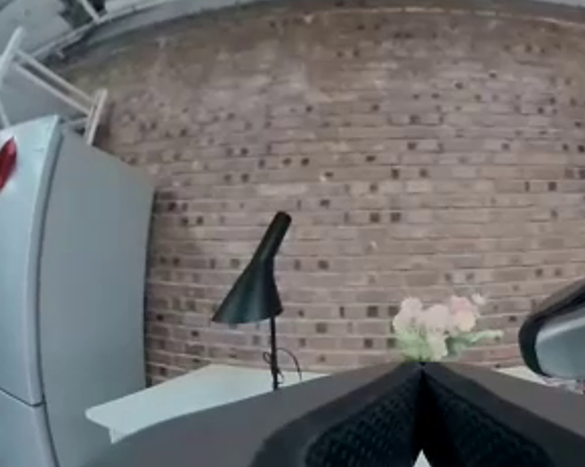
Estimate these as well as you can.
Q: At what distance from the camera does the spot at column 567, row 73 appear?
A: 35.7 inches
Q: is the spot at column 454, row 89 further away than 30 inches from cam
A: yes
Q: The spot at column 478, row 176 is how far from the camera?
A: 39.6 inches
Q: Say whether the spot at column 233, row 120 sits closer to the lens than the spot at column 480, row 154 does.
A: no
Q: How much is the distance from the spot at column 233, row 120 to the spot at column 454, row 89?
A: 39.2 inches
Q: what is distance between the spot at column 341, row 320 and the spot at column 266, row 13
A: 62.1 inches
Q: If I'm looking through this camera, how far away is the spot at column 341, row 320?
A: 44.0 inches
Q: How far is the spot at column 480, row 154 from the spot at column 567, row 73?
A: 26.7 inches
